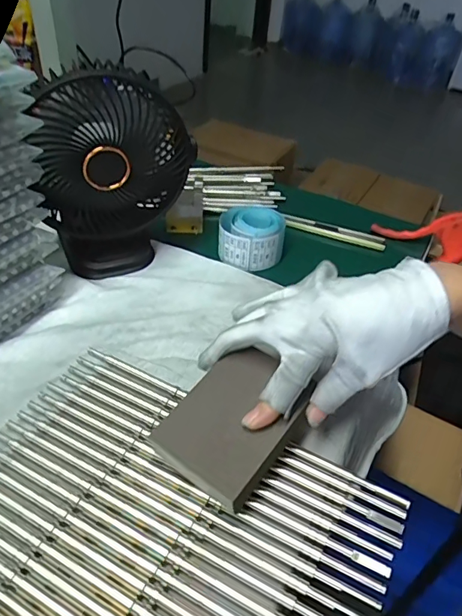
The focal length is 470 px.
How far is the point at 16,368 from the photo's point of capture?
377mm

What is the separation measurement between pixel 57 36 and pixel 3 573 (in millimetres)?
513

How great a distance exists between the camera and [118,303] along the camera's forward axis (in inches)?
17.12

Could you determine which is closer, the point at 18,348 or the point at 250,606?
the point at 250,606

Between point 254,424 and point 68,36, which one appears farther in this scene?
point 68,36

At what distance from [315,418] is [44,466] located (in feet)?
0.595

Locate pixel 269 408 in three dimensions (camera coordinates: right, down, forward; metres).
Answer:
(0.024, 0.062, 0.290)

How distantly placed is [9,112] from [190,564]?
1.028 feet

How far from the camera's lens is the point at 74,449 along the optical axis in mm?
320

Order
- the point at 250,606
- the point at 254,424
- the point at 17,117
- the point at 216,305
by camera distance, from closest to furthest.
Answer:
the point at 250,606 → the point at 254,424 → the point at 17,117 → the point at 216,305

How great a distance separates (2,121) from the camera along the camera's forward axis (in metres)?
0.320

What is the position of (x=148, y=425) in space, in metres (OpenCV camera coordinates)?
(-0.059, 0.084, 0.336)

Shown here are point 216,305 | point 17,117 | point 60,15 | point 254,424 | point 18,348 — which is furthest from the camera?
point 60,15

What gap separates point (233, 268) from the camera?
18.94 inches

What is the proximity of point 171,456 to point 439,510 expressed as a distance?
0.366m

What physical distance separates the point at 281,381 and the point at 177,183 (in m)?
0.231

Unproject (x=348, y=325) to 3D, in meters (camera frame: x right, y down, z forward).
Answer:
(0.071, 0.011, 0.282)

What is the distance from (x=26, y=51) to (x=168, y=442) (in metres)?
0.574

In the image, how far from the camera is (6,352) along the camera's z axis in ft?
1.265

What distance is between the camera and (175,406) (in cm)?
34.9

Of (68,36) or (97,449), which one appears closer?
(97,449)

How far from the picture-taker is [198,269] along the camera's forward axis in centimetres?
47.8

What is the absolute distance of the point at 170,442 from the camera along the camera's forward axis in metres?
0.321
